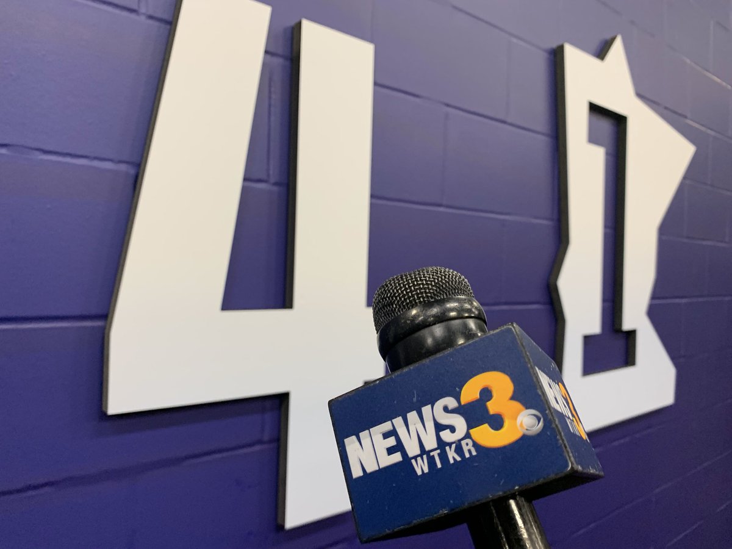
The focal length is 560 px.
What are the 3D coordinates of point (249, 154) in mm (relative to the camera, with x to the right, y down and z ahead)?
(-159, -164, 758)

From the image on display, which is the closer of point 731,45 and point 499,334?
point 499,334

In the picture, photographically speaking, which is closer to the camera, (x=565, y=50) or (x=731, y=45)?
(x=565, y=50)

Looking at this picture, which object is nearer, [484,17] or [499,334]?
[499,334]

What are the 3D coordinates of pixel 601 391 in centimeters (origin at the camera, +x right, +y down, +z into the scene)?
(54, 27, 127)

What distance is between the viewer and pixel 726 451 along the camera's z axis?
71.9 inches

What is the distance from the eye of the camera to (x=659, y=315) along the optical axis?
150 cm

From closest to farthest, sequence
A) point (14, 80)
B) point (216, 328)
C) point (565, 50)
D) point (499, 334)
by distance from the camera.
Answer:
1. point (499, 334)
2. point (14, 80)
3. point (216, 328)
4. point (565, 50)

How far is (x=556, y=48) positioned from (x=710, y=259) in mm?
940

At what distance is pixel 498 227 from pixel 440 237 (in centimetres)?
16

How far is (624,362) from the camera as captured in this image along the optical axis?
1.42 meters

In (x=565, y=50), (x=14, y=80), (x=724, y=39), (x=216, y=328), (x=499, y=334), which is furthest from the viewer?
(x=724, y=39)

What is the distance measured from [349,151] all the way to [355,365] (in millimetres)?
321

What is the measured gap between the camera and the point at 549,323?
1.19 meters

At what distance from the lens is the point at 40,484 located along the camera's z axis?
0.61 meters

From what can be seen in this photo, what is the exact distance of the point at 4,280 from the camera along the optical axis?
583 millimetres

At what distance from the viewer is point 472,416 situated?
1.20ft

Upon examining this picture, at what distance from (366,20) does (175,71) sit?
0.35 meters

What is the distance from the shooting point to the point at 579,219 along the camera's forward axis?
1.22 m

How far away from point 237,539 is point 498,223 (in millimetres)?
713

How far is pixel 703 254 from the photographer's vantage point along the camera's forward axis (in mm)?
1672

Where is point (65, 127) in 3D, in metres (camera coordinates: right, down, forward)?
(-0.33, -0.16, 0.62)

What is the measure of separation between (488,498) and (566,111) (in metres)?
1.02
